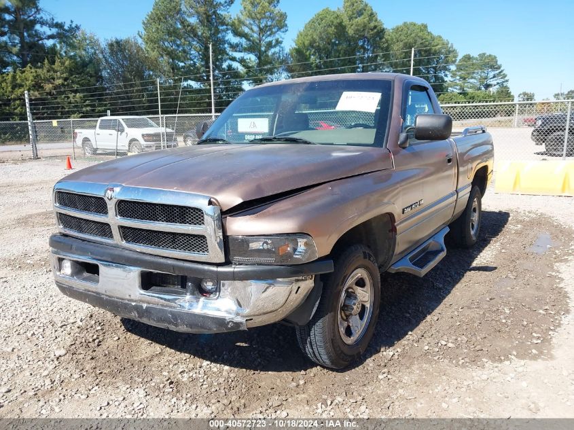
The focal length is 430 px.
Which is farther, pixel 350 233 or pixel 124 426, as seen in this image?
pixel 350 233

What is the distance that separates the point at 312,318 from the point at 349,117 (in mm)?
1744

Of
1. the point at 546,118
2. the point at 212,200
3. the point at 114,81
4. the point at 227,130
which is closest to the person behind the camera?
the point at 212,200

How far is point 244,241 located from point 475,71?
2675 inches

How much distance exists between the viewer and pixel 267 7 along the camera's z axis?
41656mm

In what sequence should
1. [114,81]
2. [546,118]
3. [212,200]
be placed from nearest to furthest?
[212,200], [546,118], [114,81]

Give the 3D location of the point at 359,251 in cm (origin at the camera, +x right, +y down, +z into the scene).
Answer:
(46, 23, 276)

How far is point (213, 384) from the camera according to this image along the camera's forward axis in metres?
2.74

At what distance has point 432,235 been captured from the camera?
426 centimetres

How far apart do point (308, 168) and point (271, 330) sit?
1458 millimetres

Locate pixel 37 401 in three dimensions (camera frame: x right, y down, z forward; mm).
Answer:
(-1509, 1127, 2600)

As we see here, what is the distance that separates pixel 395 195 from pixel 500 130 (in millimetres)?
19984

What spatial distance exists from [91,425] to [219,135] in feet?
8.13

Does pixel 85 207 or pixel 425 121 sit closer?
pixel 85 207

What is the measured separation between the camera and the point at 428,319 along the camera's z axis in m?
3.60

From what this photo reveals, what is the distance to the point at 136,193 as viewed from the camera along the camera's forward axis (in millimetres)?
2410

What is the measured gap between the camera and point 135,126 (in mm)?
16734

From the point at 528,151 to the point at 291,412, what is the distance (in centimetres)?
1525

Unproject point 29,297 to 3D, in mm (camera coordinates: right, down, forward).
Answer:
(-2428, 775, 4062)

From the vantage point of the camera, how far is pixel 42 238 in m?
6.06

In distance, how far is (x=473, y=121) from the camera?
16125 mm

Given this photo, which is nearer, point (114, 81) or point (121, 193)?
point (121, 193)

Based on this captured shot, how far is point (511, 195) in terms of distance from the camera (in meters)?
8.88
